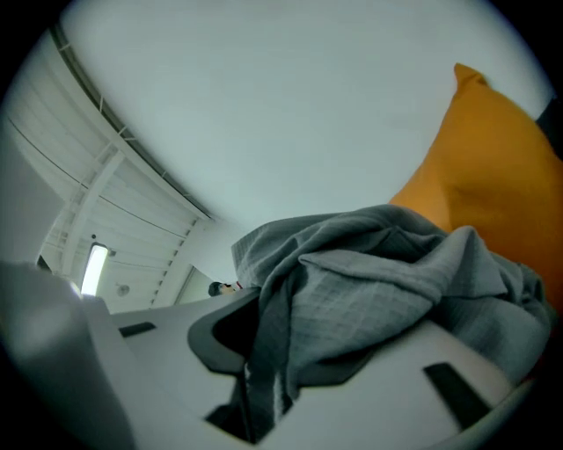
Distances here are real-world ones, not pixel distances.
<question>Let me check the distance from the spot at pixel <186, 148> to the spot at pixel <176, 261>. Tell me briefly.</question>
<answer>6.8 ft</answer>
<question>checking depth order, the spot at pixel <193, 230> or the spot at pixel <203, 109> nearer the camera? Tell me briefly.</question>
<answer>Closer: the spot at pixel <203, 109></answer>
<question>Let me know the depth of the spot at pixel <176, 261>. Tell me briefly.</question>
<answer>Estimated at 5.9 ft.</answer>
